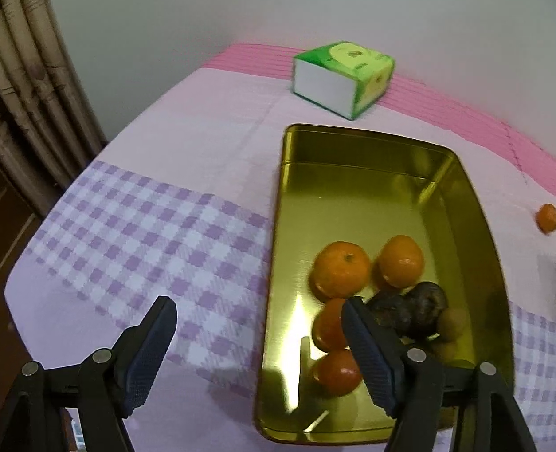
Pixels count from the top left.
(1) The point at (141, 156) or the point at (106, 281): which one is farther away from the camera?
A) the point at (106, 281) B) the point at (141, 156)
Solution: B
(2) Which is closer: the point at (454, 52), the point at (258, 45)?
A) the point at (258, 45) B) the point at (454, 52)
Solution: B
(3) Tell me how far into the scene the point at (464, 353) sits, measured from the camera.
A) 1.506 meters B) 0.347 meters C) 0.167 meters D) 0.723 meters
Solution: C
